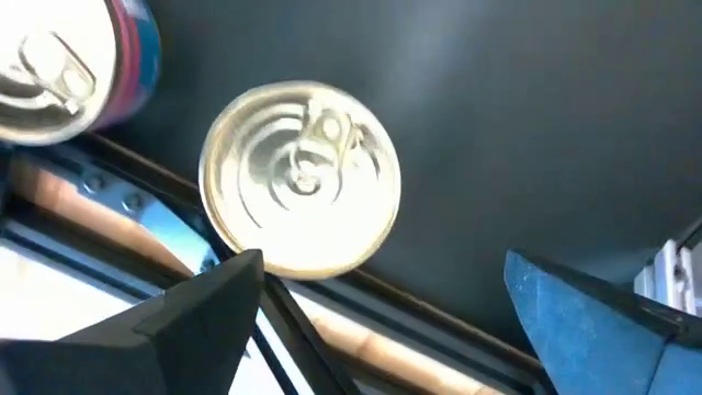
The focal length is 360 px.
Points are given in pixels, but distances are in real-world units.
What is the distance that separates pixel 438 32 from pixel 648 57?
10.7cm

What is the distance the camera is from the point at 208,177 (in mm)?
152

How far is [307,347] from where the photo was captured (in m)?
0.145

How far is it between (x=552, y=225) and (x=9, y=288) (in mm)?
321

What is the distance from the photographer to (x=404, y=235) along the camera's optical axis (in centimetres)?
20.6

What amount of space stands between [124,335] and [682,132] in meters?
0.255

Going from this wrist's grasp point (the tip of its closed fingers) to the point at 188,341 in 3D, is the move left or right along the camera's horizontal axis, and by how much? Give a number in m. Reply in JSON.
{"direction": "left", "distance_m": 0.041}

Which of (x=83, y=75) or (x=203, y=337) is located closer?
(x=203, y=337)

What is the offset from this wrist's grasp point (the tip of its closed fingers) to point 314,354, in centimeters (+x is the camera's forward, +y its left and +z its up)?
(3.3, 2.6, -4.3)

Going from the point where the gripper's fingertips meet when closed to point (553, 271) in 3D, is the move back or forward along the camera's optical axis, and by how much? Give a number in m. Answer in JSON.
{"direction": "back", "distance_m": 0.023}

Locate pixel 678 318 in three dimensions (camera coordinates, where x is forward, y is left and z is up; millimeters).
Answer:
(63, -59, -21)

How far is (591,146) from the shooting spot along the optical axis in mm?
189

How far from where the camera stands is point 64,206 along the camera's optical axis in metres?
0.200

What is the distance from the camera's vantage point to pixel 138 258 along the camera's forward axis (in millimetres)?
206

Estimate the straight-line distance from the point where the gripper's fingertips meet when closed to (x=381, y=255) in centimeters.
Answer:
10.2

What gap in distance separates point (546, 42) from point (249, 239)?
0.172 meters

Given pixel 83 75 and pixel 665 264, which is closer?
pixel 83 75

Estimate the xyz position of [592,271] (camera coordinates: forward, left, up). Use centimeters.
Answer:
(21.3, -14.5, -4.3)

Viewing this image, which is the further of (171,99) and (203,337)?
(171,99)

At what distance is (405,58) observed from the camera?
176 mm

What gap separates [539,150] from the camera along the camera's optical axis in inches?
7.49

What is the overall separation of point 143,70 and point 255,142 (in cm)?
6.6

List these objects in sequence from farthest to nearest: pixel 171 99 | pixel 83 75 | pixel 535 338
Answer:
1. pixel 171 99
2. pixel 83 75
3. pixel 535 338

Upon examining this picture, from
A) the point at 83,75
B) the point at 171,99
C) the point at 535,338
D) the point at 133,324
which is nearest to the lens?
the point at 133,324

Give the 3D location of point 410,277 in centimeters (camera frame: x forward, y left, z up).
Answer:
(21.5, -3.4, -4.6)

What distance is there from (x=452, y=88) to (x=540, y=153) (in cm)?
6.0

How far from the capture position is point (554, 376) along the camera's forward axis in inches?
3.36
